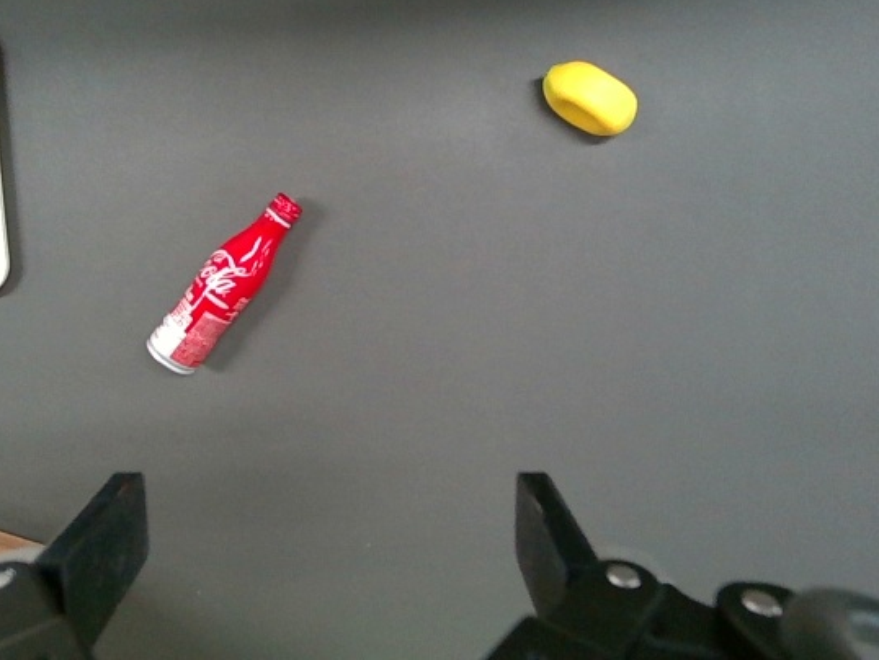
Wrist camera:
The bottle sits 553 mm from the camera.
Side to side, the width of the bottle is about 52 mm.
A ruler laid along the bottle would read about 185 mm.
